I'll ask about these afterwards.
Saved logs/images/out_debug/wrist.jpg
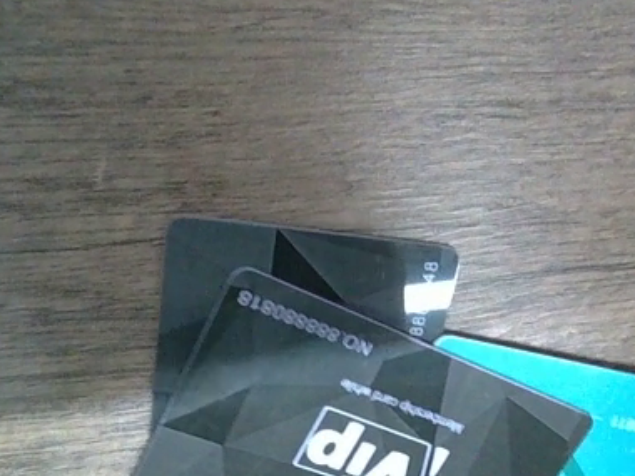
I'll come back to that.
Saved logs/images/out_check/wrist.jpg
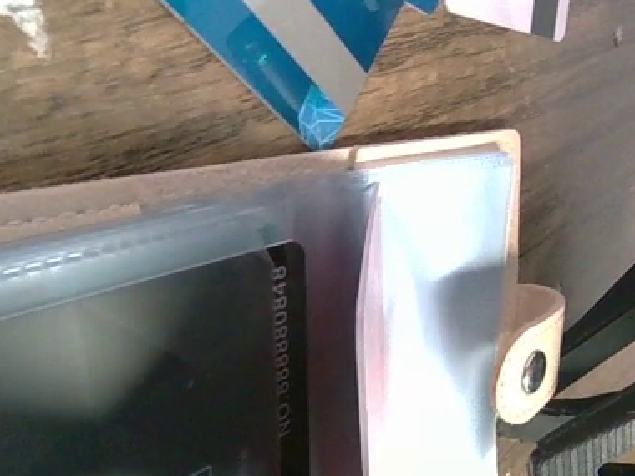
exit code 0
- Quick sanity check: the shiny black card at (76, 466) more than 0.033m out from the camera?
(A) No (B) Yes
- B
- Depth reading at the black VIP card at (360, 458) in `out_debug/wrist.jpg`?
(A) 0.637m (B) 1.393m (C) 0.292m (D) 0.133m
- D
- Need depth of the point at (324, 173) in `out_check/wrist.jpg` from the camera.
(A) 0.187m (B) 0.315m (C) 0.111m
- C
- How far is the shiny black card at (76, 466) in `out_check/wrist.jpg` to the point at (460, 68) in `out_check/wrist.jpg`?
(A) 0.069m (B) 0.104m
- B
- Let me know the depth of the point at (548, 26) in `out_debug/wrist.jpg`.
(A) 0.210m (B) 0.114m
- B
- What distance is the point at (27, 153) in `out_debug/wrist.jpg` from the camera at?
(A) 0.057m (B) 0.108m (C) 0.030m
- B
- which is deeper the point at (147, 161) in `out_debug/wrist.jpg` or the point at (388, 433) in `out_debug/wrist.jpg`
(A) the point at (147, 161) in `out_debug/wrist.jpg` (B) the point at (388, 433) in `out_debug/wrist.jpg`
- B
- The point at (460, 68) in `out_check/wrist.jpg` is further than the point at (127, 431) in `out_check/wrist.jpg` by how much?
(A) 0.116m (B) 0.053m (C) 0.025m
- B
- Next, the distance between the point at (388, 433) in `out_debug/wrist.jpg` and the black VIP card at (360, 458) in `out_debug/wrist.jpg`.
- 0.008m
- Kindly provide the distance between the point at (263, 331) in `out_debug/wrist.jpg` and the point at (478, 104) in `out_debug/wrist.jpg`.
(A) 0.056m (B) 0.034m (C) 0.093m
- A
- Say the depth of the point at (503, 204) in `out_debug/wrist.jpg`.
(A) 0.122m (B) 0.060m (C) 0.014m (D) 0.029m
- A
